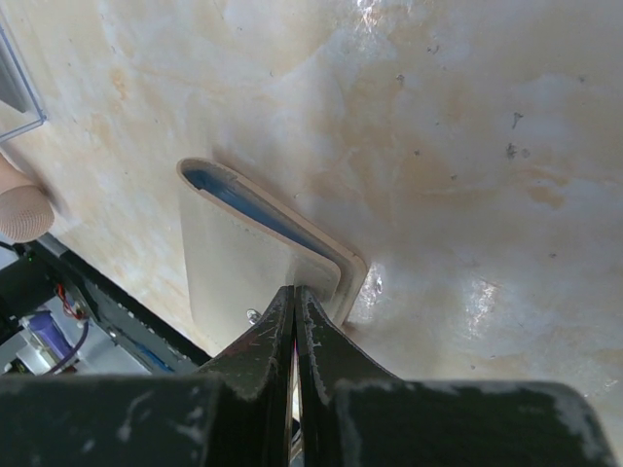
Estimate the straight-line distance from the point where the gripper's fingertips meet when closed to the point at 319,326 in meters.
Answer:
0.046

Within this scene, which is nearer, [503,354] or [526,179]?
[526,179]

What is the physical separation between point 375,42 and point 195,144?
93mm

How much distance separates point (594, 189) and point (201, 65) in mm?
117

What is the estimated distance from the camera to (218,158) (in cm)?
16.1

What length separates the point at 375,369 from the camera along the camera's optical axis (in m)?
0.080

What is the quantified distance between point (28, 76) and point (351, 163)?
0.222m

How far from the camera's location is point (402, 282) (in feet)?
0.438

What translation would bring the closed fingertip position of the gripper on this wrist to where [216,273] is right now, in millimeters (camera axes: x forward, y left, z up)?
(32, 36, 4)

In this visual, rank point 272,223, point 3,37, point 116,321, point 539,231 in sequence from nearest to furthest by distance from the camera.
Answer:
point 539,231, point 272,223, point 3,37, point 116,321

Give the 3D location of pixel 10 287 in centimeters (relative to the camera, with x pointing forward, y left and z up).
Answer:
(48.1, 35.1, -6.3)

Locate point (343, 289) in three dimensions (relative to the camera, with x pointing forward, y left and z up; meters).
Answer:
(0.142, -0.011, -0.019)

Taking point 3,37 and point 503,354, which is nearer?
point 503,354

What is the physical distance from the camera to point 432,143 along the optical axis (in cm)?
10.0

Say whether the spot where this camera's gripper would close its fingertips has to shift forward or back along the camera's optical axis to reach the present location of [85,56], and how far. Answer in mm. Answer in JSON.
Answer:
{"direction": "forward", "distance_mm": 34}

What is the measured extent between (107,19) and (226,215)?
0.087 metres

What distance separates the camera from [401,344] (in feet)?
0.501

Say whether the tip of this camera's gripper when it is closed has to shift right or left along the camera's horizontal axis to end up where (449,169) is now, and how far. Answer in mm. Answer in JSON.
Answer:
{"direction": "right", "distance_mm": 38}

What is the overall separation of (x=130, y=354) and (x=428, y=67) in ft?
1.670

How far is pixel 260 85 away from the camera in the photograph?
0.125 metres

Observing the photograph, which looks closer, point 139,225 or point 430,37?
point 430,37

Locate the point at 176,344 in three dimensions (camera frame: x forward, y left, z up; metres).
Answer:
(0.367, 0.118, -0.098)

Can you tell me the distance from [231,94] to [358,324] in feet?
0.313

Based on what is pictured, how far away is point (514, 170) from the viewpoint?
0.091m

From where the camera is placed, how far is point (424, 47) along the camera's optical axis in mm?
89

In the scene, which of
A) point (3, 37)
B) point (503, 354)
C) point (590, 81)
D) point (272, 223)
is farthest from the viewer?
point (3, 37)

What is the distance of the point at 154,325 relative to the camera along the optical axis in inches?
15.01
